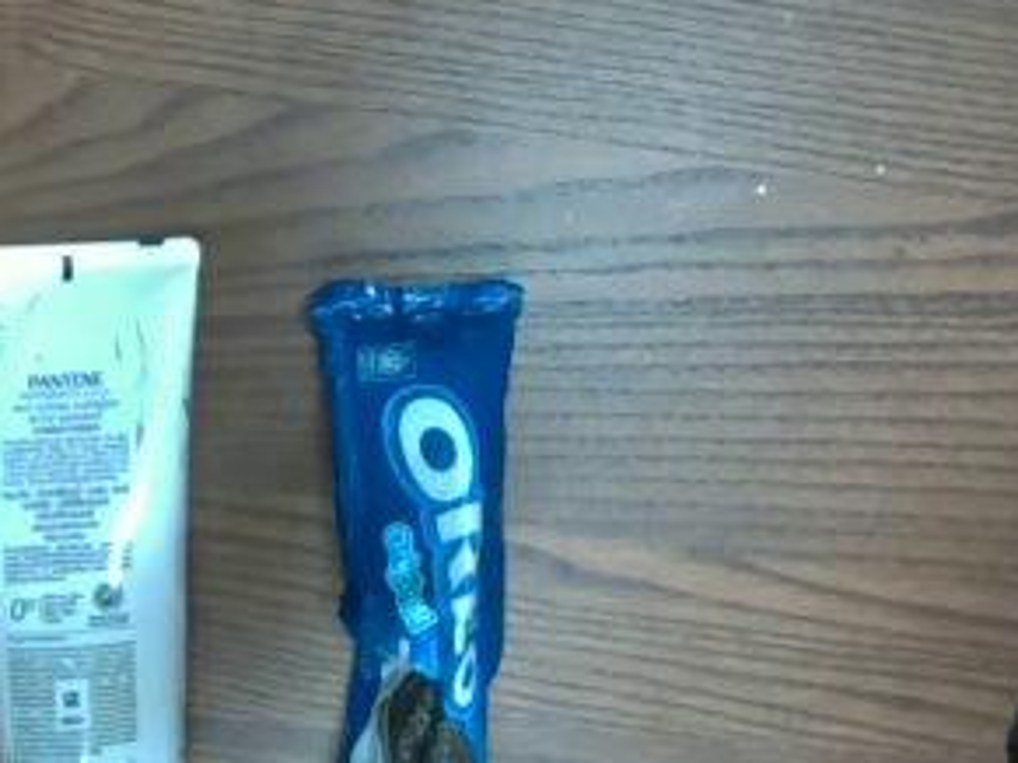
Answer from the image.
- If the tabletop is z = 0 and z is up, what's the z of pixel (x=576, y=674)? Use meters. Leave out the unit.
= 0.000
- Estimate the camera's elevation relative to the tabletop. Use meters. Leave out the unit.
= 0.353
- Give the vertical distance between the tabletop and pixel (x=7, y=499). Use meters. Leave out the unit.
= 0.027
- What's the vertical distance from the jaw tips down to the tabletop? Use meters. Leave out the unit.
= 0.259
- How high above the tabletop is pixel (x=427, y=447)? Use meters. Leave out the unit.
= 0.036
